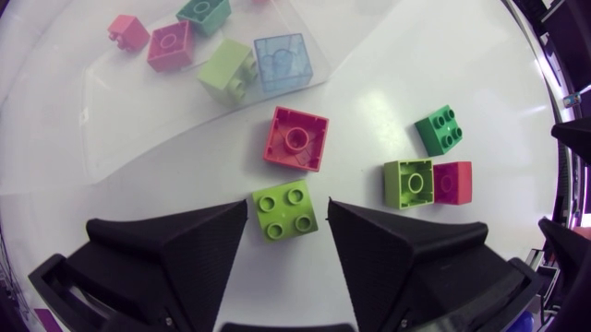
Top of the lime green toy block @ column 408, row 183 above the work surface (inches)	0.9
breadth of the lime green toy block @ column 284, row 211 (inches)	1.2
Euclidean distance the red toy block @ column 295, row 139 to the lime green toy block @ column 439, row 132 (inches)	4.3
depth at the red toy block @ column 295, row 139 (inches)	4.9
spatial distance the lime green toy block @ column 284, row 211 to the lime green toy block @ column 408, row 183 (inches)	3.2
